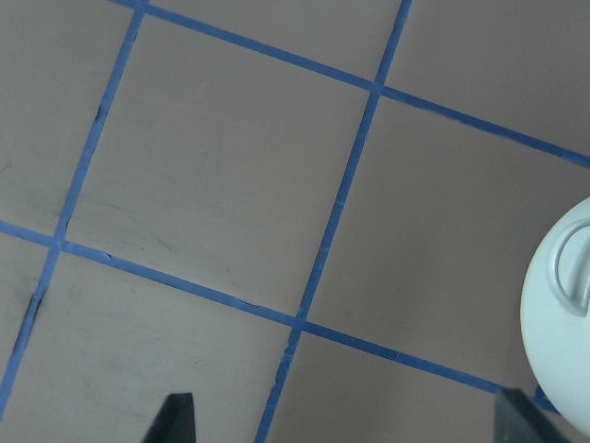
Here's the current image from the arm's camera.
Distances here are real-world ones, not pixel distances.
Question: If I drew a straight line from the spot at pixel column 288, row 403 to the spot at pixel column 463, row 46, how long would it be?
Answer: 0.382 meters

Question: What depth does the camera see the spot at pixel column 187, row 336 at?
Answer: 0.463 meters

Question: Check whether the distance from the camera to the spot at pixel column 470, row 286 exceeds 0.9 meters. Answer yes or no.
Answer: no

Question: How much distance separates the camera from the spot at pixel column 383, row 397?
Answer: 0.462 meters

Question: Give the 3D distance separating the spot at pixel column 470, row 286 and the spot at pixel column 548, row 408.
Answer: 0.138 meters

Question: how far is the spot at pixel column 184, row 200 from the spot at pixel column 187, row 336 in real life
Answer: 0.128 meters

